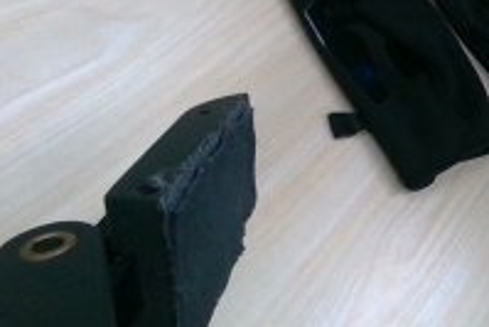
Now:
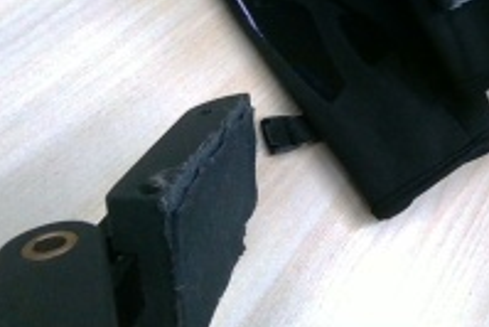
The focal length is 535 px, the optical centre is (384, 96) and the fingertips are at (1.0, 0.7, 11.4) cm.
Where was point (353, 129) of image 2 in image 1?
[393, 124]
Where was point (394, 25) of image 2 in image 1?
[425, 52]
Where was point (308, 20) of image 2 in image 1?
[362, 45]
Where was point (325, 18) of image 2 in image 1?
[375, 44]
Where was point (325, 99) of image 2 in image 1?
[375, 102]
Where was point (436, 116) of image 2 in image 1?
[454, 119]
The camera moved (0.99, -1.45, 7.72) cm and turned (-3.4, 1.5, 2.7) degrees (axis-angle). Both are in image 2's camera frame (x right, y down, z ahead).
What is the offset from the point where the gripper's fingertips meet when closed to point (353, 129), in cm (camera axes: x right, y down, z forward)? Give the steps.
In image 1: (393, 124)
Lens distortion: small
Without the rotation = (393, 124) rotated by (3.4, -1.5, -2.7) degrees = (380, 92)
Disparity in y = 92 - 129 = -37 px
Pixels from centre = 92 - 96 = -4 px
Depth = (focal length * move down - pixels from centre * move ahead) / disparity = (535 * (-1.45) - (-4) * 7.72) / (-37) = (-775.75 - (-30.88)) / (-37) = -744.87 / (-37) = 20.1 cm
Right of the camera = (x - centre x) * depth / focal length = (353 - 384) * 20.1 / 535 = -1.2 cm
Down from the camera = (y - centre y) * depth / focal length = (129 - 96) * 20.1 / 535 = 1.2 cm
Offset = (right, down, depth) - fingertips = (-1.2, 1.2, 20.1) - (1.0, 0.7, 11.4) = (-2.2, 0.5, 8.7) cm
Between the fingers? no
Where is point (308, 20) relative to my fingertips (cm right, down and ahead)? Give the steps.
In image 1: (362, 45)
Lens distortion: small
Without the rotation = (362, 45) rotated by (3.4, -1.5, -2.7) degrees = (345, 14)
Disparity in x = 345 - 308 = 37 px
Pixels from centre = 345 - 384 = -39 px
Depth = (focal length * move right - pixels from centre * move ahead) / disparity = (535 * 0.99 - (-39) * 7.72) / 37 = (529.65 - (-301.08)) / 37 = 830.73 / 37 = 22.5 cm
Right of the camera = (x - centre x) * depth / focal length = (308 - 384) * 22.5 / 535 = -3.2 cm
Down from the camera = (y - centre y) * depth / focal length = (20 - 96) * 22.5 / 535 = -3.2 cm
Offset = (right, down, depth) - fingertips = (-3.2, -3.2, 22.5) - (1.0, 0.7, 11.4) = (-4.2, -3.9, 11.1) cm
Between the fingers? no
